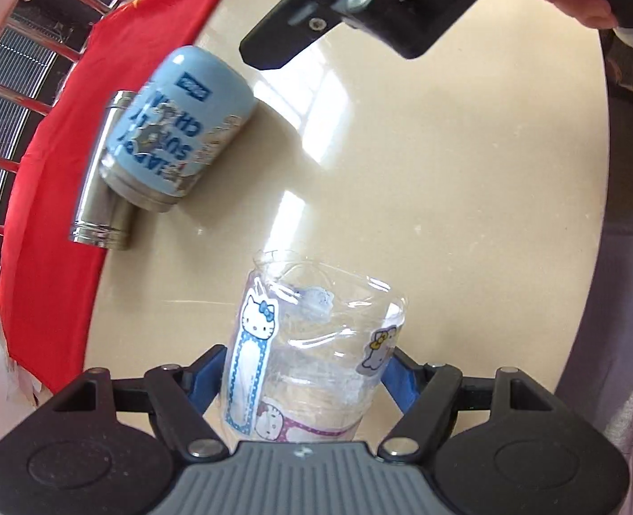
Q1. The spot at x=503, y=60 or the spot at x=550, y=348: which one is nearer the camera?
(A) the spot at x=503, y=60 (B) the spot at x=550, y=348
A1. (B) the spot at x=550, y=348

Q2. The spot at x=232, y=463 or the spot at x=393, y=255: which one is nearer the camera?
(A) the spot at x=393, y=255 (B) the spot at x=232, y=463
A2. (B) the spot at x=232, y=463

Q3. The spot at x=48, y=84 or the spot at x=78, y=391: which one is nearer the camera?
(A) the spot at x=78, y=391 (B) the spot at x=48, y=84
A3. (A) the spot at x=78, y=391

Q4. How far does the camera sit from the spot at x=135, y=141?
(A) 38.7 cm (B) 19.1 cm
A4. (B) 19.1 cm

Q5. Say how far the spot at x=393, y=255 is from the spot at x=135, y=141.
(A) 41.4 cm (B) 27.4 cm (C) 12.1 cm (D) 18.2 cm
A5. (D) 18.2 cm

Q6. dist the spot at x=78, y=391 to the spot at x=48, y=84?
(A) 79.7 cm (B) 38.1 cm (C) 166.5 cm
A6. (A) 79.7 cm

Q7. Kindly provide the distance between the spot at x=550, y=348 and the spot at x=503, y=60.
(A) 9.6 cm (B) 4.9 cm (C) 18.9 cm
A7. (C) 18.9 cm

